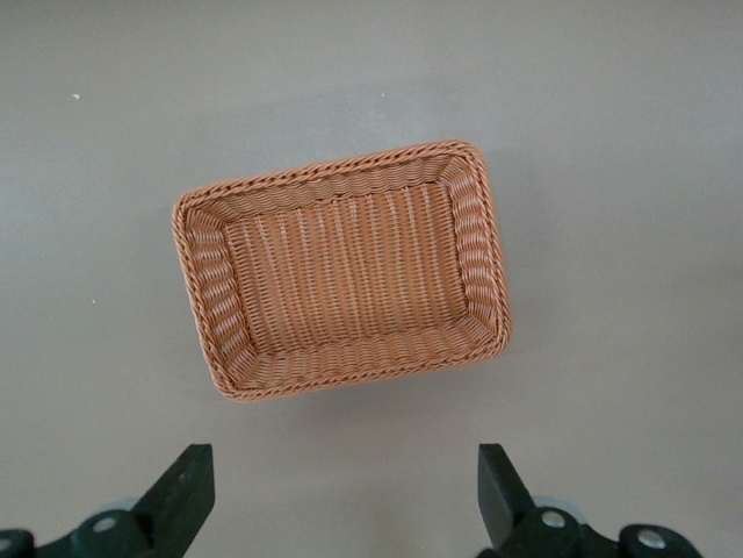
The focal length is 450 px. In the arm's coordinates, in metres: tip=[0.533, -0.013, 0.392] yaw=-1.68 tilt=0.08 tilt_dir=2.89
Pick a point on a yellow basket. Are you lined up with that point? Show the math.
Yellow basket: at (352, 270)
Spot straight below the gripper: (370, 281)
Error right in the image ≈ -0.022 m
Error up in the image ≈ 0.015 m
Image right, in the arm's axes = (cos(yaw), sin(yaw)) = (cos(-1.68), sin(-1.68)) = (-0.109, -0.994)
Image up, in the arm's axes = (-sin(yaw), cos(yaw)) = (0.994, -0.109)
Move = error right × image right + error up × image up = -0.022 × (-0.109, -0.994) + 0.015 × (0.994, -0.109) = (0.017, 0.020) m
Target = tip + move = (0.533, -0.013) + (0.017, 0.020) = (0.550, 0.007) m
Distance to move = √(0.017² + 0.020²) = 0.026 m
Lined up (within 0.02 m)? 0.026 ≥ 0.02, so no
